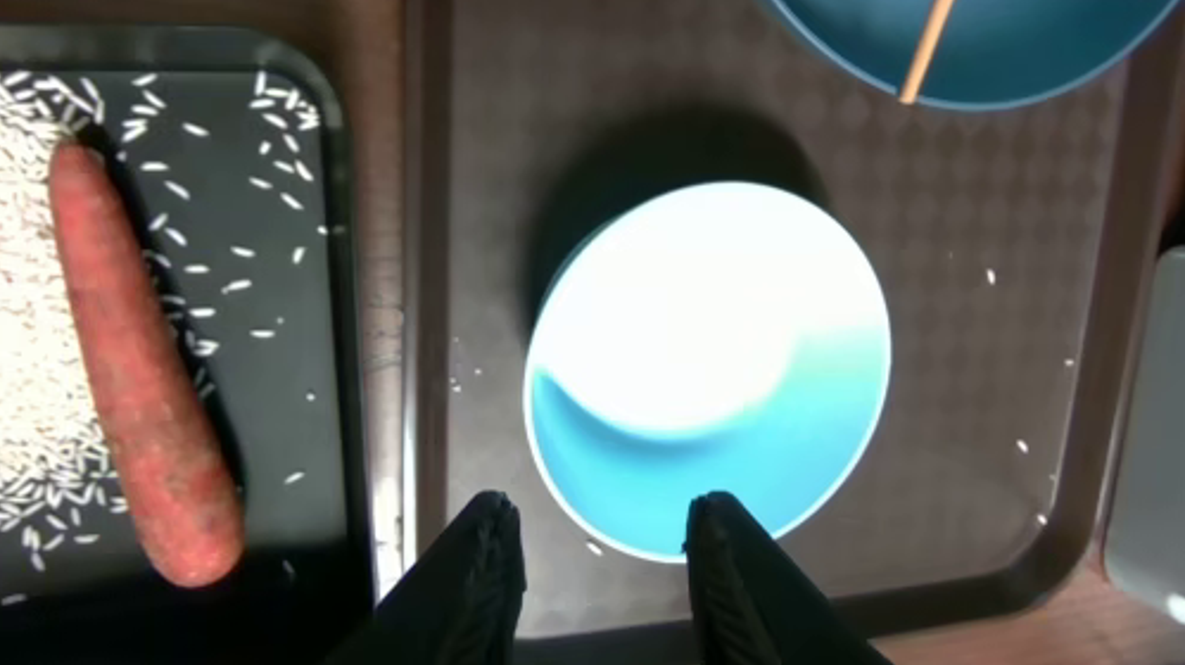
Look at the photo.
With respect to the pale blue-white bowl @ 711,350, the carrot @ 176,483 is positioned to the left in the frame.
In image terms, the vertical direction the pale blue-white bowl @ 711,350 must move to reach the carrot @ 176,483 is down.
